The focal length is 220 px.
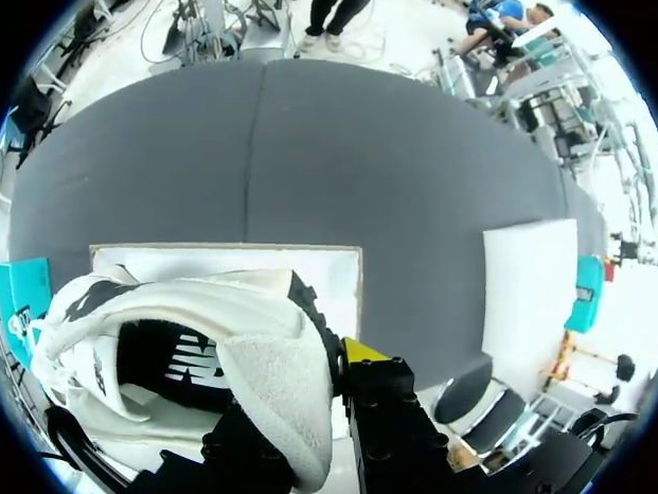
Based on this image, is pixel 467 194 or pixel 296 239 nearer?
pixel 296 239

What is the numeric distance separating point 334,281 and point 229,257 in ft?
0.382

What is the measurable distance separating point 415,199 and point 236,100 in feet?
1.191

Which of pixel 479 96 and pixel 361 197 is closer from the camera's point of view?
pixel 361 197

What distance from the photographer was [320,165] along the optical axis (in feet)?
1.101

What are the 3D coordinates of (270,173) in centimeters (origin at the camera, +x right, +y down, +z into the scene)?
(-8.9, -11.3, 32.1)

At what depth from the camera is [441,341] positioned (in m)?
0.392

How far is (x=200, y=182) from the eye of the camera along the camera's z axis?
0.299 meters

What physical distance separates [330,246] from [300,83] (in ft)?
0.990

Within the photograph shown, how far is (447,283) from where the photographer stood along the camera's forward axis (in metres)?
0.389

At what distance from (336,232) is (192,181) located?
0.246m

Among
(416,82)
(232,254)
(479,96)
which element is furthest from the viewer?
(479,96)

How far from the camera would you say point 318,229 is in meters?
0.337

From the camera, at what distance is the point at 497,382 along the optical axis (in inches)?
27.22

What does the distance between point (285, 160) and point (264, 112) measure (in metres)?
0.100

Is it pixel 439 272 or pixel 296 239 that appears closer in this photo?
pixel 296 239

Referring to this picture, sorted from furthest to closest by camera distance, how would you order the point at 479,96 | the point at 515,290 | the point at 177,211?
the point at 479,96 > the point at 515,290 > the point at 177,211

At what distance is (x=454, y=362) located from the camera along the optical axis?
40.4 cm

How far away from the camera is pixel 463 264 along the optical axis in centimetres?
39.7

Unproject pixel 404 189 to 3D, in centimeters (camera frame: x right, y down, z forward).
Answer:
(13.0, -10.1, 36.5)

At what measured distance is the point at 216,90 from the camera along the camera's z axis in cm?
29.4

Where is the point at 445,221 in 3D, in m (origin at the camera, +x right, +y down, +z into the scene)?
(0.222, -0.051, 0.384)

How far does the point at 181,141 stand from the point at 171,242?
171 mm
